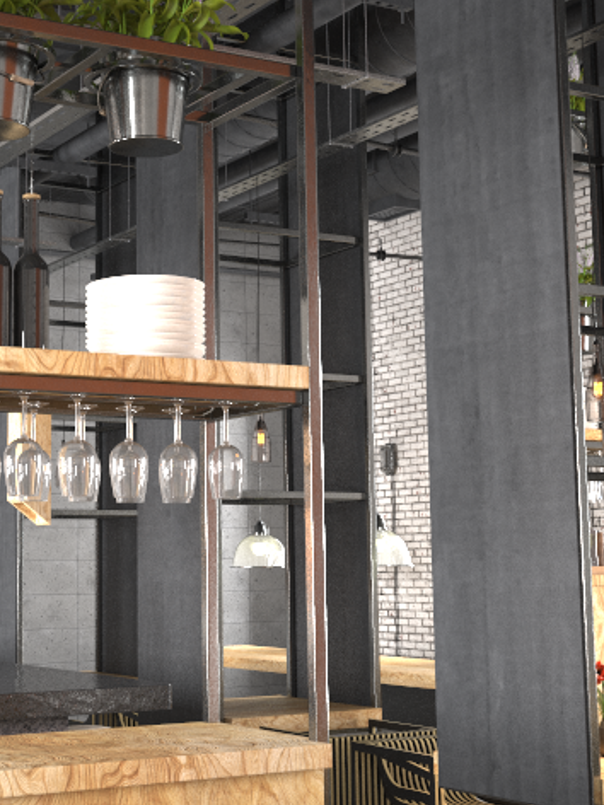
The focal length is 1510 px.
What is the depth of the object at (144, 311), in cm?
424.3
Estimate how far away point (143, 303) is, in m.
4.23
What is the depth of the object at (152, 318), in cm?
424.1
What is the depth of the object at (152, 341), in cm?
423.3
